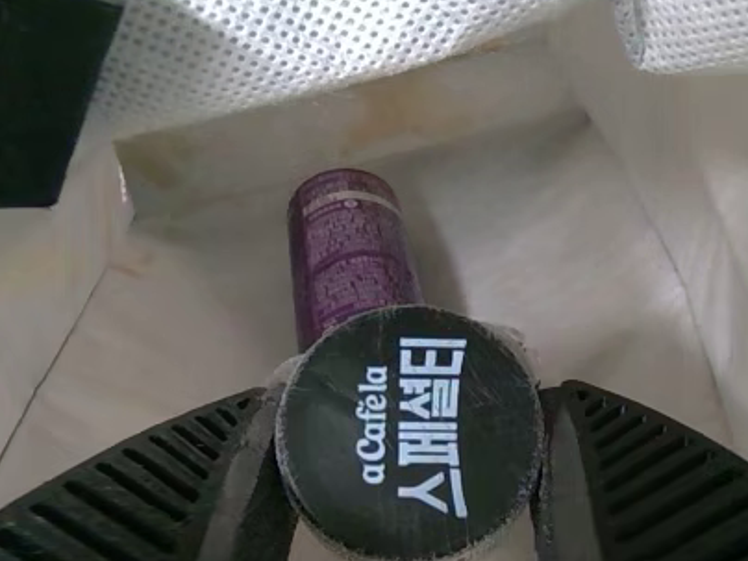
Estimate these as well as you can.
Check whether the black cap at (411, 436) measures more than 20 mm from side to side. yes
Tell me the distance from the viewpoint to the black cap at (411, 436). 9.8 cm
